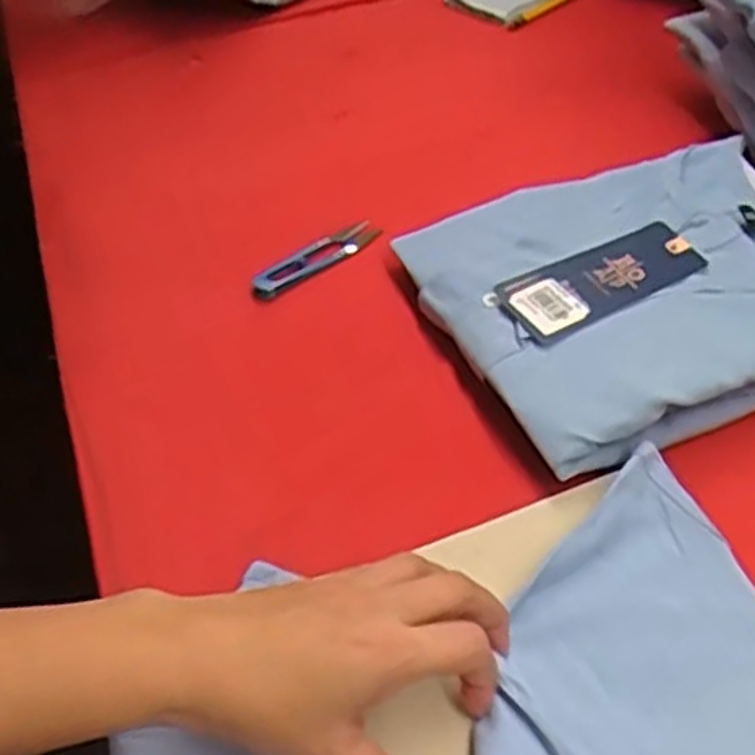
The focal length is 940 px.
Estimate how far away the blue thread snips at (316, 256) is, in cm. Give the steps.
Edge pixels: (251, 293), (376, 226)
Physical span ≈ 9.6 cm
Span in pixels = √((376 - 251)² + (293 - 226)²) = 142 px
Distance = focal length · physical span / span in pixels = 940 · 9.6 / 142 = 63.5 cm
